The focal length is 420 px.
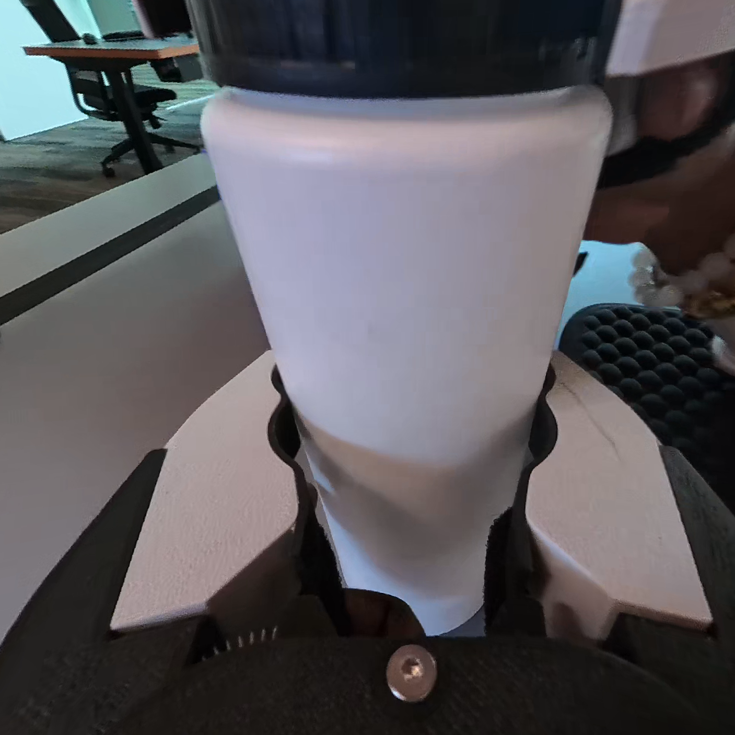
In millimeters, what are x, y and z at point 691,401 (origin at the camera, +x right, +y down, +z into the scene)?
(189, 20, 221)

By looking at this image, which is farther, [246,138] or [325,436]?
[325,436]

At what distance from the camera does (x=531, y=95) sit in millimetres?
58

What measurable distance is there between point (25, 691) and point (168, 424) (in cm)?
24.3

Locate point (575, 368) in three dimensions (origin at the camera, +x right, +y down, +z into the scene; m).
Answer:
(0.057, 0.000, 0.107)

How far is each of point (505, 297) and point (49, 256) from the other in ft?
1.879

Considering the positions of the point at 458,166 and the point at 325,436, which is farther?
the point at 325,436

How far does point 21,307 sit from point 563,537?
0.497 metres

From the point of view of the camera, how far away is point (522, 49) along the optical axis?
0.168 ft

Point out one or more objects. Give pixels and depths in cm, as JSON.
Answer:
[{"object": "grey table", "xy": [78, 370], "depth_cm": 34.0}, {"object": "white bottle", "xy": [403, 272], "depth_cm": 6.5}]

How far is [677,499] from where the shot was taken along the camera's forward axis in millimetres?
68

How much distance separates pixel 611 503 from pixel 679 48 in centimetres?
6.5

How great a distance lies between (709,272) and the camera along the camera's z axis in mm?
165

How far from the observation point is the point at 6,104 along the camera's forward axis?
13.723 feet

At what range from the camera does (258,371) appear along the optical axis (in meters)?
0.116

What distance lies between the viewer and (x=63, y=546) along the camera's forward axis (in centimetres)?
22.6

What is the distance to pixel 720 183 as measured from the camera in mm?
142

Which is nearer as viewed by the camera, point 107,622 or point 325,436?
point 107,622
